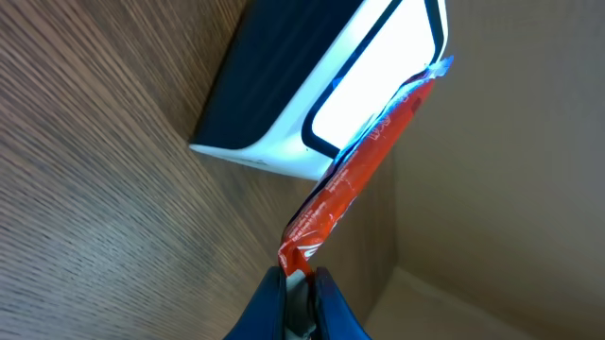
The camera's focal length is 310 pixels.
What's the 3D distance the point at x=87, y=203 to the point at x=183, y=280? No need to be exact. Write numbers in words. nine centimetres
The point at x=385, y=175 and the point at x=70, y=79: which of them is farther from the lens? the point at x=385, y=175
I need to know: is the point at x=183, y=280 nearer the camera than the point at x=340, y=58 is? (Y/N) N
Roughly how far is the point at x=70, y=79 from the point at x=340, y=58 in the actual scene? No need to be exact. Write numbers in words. ten centimetres
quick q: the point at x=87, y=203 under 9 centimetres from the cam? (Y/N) N
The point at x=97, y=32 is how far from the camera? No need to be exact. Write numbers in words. twelve centimetres
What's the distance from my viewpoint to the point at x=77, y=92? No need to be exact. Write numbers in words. twelve centimetres
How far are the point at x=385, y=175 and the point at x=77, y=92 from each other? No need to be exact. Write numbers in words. forty-one centimetres
